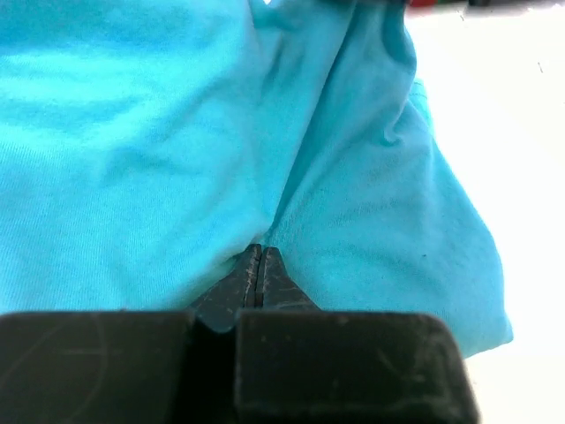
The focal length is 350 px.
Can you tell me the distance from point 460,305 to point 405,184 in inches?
2.22

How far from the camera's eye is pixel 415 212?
0.506ft

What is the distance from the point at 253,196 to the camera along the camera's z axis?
0.457ft

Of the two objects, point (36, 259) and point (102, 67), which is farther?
point (102, 67)

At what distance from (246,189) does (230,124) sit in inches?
1.16

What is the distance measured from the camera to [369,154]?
160 mm

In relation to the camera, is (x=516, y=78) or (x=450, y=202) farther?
(x=516, y=78)

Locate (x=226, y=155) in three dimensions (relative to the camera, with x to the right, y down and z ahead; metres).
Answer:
(-0.020, -0.025, 0.141)

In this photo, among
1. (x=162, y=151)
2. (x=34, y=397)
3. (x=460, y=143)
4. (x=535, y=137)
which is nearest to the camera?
(x=34, y=397)

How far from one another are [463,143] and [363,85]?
0.10 metres

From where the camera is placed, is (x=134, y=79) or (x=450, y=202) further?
(x=450, y=202)

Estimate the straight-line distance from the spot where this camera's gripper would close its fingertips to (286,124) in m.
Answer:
0.06

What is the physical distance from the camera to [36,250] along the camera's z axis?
0.378 ft

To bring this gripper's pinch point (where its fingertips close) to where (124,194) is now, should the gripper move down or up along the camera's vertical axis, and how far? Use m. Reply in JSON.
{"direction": "up", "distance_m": 0.024}

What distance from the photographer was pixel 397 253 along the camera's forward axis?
0.472 feet

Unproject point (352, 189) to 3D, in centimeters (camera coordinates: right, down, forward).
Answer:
(3.4, -1.1, 15.2)

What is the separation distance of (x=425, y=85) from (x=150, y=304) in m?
0.23

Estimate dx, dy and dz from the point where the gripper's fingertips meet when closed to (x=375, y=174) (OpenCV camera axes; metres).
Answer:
(0.050, -0.035, 0.007)

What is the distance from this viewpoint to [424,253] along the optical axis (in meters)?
0.15

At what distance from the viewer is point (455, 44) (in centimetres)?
26.5

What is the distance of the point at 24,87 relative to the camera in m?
0.14

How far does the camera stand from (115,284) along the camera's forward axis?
0.383 ft

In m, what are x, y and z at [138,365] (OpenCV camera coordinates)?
(-0.013, 0.014, 0.032)

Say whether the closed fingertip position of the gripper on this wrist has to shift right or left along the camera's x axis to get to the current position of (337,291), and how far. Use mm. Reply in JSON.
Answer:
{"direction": "right", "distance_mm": 30}

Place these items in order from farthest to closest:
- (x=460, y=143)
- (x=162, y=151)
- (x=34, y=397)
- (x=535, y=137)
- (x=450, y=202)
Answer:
(x=535, y=137) > (x=460, y=143) > (x=450, y=202) > (x=162, y=151) > (x=34, y=397)

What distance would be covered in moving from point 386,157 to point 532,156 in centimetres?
16.4

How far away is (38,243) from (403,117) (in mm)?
169
